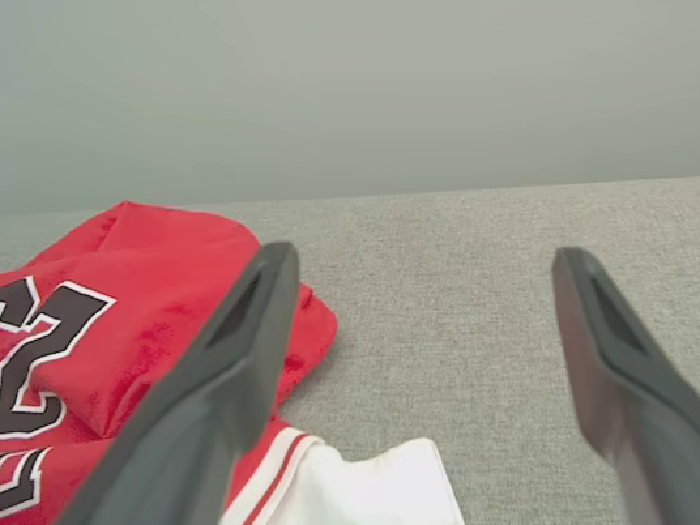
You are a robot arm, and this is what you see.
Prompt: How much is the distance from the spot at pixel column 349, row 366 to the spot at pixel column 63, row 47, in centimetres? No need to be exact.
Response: about 55 centimeters

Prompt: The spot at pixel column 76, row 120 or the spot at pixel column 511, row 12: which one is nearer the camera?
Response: the spot at pixel column 511, row 12

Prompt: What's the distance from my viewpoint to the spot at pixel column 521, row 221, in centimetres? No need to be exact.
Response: about 40 centimeters

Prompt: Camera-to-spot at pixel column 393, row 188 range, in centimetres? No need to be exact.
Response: about 69 centimeters

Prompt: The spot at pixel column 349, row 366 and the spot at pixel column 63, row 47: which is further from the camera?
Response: the spot at pixel column 63, row 47

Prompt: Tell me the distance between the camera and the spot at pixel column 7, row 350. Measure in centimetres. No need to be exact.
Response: about 32 centimeters

